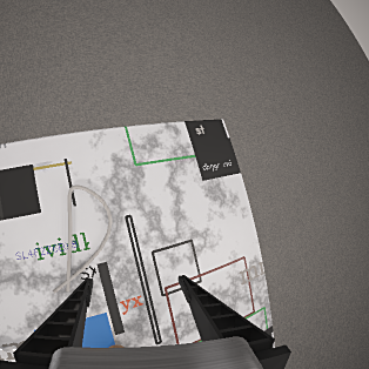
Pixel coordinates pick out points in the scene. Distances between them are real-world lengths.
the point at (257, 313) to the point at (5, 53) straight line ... 1165 mm.
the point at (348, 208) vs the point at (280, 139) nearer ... The point at (280, 139).
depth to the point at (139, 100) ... 1035 mm.
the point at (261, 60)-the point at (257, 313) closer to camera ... The point at (257, 313).
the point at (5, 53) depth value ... 806 mm.
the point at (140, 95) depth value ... 1044 mm.
